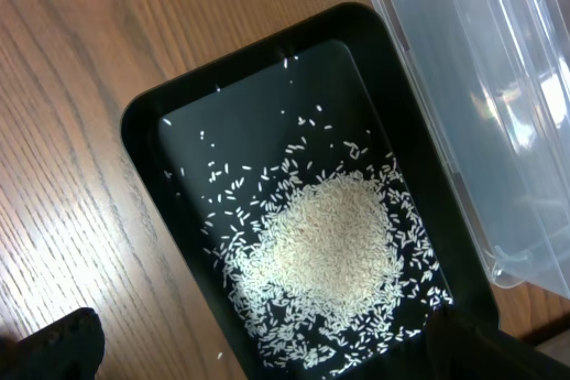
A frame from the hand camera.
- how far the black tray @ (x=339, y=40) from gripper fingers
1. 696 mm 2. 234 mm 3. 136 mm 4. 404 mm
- 2. 234 mm
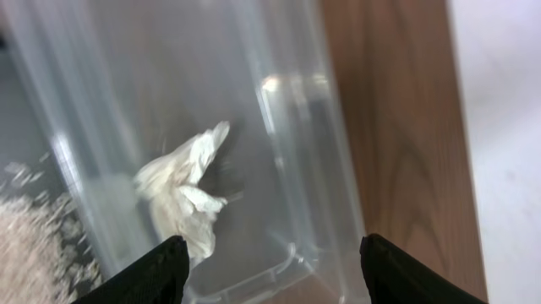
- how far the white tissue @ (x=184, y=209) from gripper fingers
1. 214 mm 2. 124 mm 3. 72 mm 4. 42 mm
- 2. 124 mm
